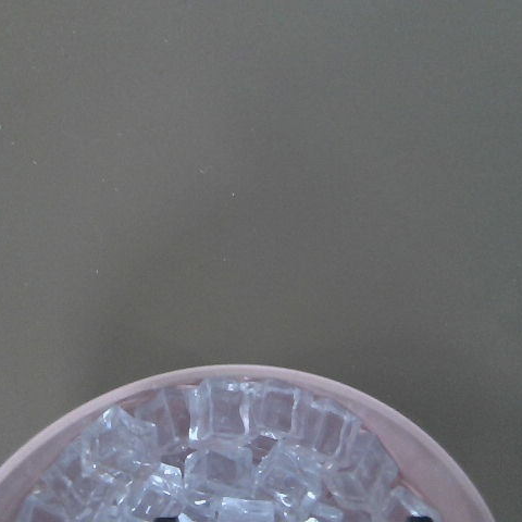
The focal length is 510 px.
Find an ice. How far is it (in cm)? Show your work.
Location: (360, 481)
Endpoints: (337, 501), (387, 453)
Span in pixels = √((387 - 337)² + (501 - 453)²) = 69 px
Real span ≈ 2.8 cm
Distance from the camera = focal length · real span / span in pixels = 510 · 2.8 / 69 = 20.7 cm
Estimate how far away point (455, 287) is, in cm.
27.5
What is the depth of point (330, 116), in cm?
27.0
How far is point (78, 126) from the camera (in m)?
0.255
